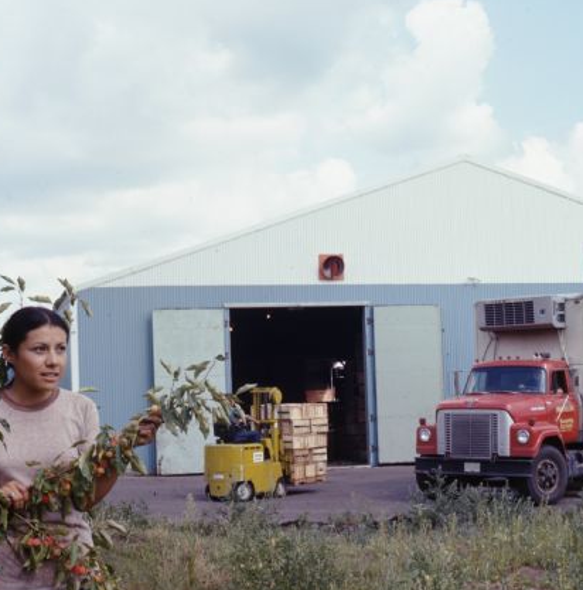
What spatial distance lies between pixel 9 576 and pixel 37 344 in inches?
32.6

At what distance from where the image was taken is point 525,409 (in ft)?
54.3

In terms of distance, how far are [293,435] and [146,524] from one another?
22.7 ft

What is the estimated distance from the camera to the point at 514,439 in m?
16.3

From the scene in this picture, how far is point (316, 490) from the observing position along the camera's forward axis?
64.2ft

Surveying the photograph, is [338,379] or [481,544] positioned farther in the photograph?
[338,379]

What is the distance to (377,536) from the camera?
10.6 m

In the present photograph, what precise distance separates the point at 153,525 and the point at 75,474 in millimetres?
9244

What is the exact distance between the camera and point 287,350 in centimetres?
3433

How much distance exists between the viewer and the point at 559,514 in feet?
37.3

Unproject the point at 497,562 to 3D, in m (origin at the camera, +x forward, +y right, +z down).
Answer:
(8.84, 1.77, 2.30)

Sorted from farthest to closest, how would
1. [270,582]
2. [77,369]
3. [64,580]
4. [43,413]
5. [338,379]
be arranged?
1. [338,379]
2. [77,369]
3. [270,582]
4. [43,413]
5. [64,580]

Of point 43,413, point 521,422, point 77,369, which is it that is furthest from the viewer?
point 77,369

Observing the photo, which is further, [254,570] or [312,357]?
[312,357]

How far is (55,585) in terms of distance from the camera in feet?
11.6

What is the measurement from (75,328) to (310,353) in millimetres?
11656

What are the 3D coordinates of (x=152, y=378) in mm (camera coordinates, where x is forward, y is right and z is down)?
(24142, -3213, 1930)

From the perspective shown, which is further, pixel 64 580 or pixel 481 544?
pixel 481 544

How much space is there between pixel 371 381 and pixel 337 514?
11.2 meters

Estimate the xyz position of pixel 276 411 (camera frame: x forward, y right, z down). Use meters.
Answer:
(18.94, -0.27, 2.11)

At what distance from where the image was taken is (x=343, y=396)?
30574mm

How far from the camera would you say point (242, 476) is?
17.7m

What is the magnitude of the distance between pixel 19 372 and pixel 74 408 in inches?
10.7
